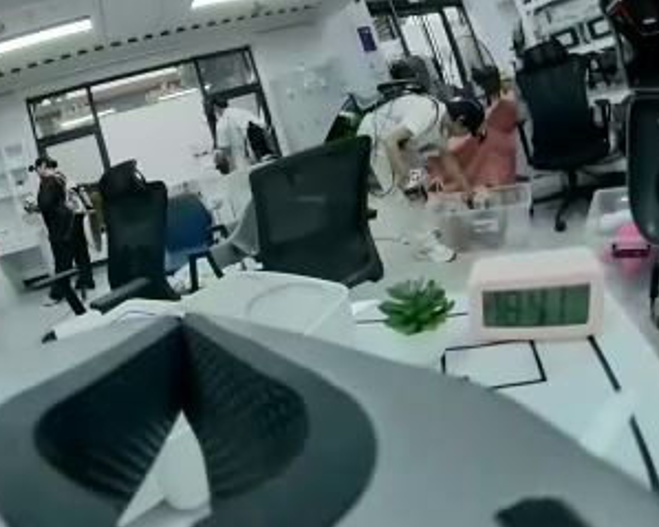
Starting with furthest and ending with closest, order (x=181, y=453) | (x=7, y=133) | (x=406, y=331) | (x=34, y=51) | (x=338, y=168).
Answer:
(x=7, y=133) → (x=34, y=51) → (x=338, y=168) → (x=406, y=331) → (x=181, y=453)

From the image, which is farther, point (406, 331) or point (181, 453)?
point (406, 331)

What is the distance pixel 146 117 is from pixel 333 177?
10.506 ft

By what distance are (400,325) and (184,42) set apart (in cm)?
426.4

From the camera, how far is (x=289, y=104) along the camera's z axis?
13.060 ft

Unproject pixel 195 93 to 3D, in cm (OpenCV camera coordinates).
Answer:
(-152.7, -202.7, 344.9)

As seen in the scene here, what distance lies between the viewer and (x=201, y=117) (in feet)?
11.708

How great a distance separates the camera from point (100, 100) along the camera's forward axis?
2.872m

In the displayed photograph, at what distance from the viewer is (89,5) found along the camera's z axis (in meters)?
1.861

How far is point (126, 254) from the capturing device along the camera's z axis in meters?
1.349

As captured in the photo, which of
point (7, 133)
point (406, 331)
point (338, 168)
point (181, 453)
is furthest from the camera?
point (7, 133)

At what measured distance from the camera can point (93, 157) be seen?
3001 mm

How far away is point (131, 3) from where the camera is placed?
2.172 m

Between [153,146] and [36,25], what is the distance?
6.360 ft

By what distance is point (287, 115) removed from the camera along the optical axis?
157.43 inches

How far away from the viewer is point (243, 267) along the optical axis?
1.531 m

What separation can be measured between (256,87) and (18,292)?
394.1 cm

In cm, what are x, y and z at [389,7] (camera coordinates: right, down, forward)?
(119.7, -356.5, 424.4)

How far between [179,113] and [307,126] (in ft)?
5.499

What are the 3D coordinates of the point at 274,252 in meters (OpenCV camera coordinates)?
(-0.196, -0.036, 1.253)

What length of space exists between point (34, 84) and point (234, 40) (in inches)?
105.28

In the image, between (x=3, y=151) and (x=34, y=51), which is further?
(x=3, y=151)

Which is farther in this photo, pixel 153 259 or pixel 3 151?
pixel 3 151
